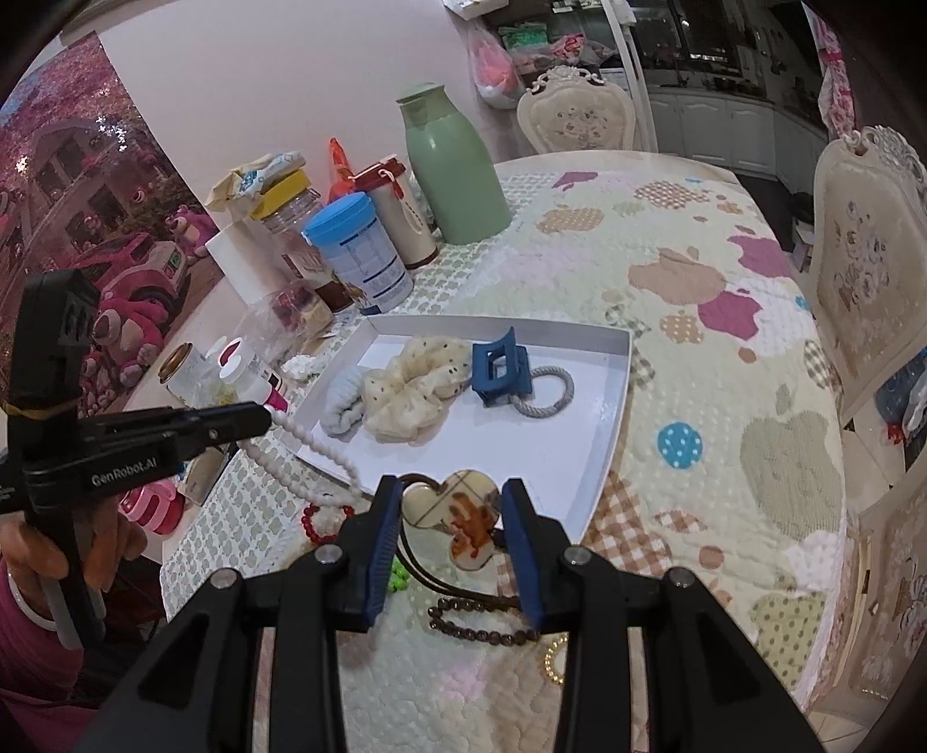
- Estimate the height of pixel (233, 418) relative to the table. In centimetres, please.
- 17.6 centimeters
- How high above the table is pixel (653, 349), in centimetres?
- 0.0 centimeters
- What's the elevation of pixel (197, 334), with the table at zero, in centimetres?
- 12.5 centimeters
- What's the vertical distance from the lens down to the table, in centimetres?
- 26.1 centimeters
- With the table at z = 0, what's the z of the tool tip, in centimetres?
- 14.6 centimeters
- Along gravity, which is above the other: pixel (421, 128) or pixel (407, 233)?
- pixel (421, 128)
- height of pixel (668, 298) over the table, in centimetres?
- 0.0 centimeters
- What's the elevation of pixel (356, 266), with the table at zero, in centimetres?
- 8.6 centimeters
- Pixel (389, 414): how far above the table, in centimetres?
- 2.9 centimeters
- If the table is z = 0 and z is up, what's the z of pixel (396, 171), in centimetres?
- 16.6 centimeters
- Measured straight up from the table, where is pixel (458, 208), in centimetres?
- 6.7 centimeters
